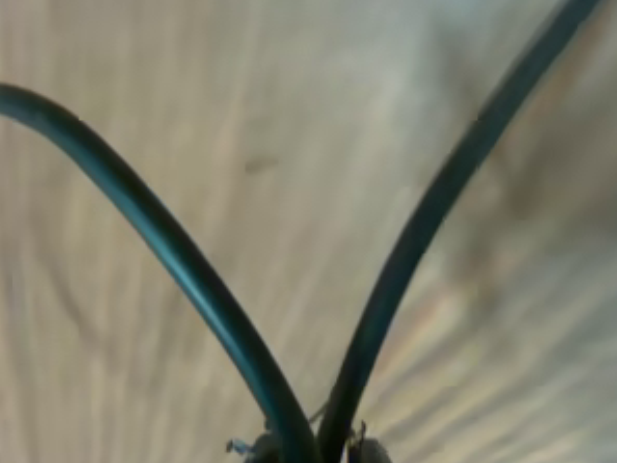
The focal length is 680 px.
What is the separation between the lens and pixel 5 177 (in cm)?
19.8

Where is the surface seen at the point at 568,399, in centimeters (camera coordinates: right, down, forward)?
(5.6, 3.6, 14.3)

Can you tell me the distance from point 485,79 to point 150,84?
7.6 centimetres

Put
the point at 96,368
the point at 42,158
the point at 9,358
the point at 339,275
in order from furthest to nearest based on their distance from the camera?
the point at 9,358
the point at 96,368
the point at 42,158
the point at 339,275

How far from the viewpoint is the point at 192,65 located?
0.473 ft

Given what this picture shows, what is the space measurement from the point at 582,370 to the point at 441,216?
4.4 centimetres

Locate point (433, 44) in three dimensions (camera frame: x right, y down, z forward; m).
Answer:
(0.022, -0.033, 0.116)

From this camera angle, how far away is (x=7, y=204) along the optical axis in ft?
0.675

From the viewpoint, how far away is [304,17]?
0.126m

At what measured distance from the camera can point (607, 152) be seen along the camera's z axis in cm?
11.2

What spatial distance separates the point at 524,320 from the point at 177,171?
0.284 feet

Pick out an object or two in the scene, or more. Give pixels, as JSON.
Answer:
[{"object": "looped cord", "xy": [514, 84]}]

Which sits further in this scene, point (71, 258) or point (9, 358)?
point (9, 358)

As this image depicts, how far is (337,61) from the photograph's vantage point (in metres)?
0.127

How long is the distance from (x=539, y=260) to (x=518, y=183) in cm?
1.7

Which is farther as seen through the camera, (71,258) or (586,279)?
(71,258)

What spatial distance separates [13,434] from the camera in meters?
0.296

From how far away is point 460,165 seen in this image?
0.126m
